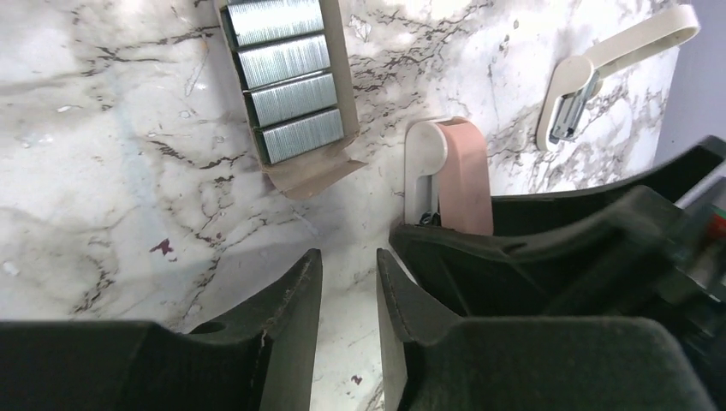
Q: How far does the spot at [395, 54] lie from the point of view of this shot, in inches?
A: 6.7
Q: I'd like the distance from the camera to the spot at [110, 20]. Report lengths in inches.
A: 4.0
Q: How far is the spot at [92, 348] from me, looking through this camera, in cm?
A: 3.2
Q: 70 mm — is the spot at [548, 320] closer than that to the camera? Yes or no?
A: yes
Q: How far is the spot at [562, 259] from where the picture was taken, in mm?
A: 112
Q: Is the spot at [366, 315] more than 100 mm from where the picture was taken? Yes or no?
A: yes
